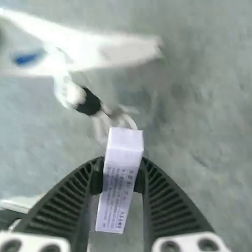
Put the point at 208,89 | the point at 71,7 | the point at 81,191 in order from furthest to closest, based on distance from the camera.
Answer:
1. the point at 71,7
2. the point at 208,89
3. the point at 81,191

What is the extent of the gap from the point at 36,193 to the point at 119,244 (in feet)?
0.479

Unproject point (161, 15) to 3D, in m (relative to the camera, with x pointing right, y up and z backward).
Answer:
(0.052, 0.160, -0.342)

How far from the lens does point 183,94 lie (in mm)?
317

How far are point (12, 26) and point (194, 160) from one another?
0.382 metres

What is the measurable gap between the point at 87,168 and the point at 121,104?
0.224 meters

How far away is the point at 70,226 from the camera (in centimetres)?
8.6

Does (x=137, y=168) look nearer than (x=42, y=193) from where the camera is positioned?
Yes

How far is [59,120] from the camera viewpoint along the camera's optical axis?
1.214 feet

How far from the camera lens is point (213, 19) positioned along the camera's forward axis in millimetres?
319

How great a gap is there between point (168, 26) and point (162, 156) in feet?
0.604

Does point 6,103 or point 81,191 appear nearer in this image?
point 81,191

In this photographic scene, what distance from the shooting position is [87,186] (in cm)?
11.0

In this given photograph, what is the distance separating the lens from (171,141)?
12.29 inches

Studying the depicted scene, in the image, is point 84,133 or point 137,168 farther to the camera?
point 84,133

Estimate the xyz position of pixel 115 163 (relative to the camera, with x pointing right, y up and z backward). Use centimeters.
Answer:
(-0.6, -1.9, -12.3)

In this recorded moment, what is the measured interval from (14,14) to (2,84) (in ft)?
0.426

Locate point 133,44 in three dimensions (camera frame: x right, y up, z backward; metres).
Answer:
(0.012, 0.120, -0.349)

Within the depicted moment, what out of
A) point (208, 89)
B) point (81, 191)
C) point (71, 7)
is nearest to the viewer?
point (81, 191)

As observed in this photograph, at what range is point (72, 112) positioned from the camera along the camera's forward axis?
365 mm

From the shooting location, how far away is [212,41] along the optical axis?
0.315 m

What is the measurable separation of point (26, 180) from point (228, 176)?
29.2 cm

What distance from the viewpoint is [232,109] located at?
0.966ft
